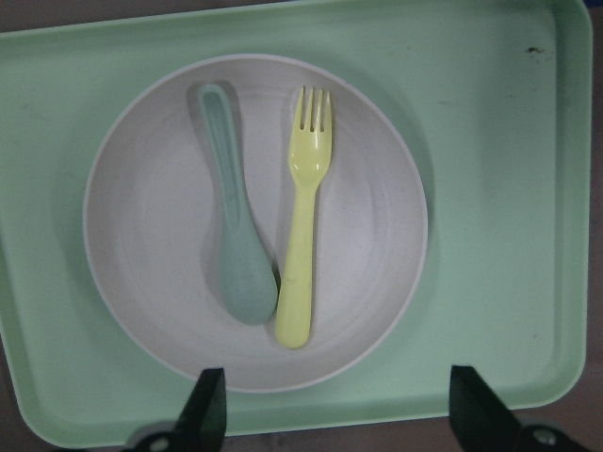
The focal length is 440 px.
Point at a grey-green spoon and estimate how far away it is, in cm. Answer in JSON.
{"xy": [248, 282], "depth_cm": 27.3}
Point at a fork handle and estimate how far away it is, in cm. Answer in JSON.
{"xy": [294, 308], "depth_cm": 27.3}
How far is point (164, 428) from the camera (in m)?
0.300
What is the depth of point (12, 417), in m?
0.296
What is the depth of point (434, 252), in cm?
28.1
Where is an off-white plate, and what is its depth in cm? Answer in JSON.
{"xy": [152, 206], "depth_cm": 26.7}
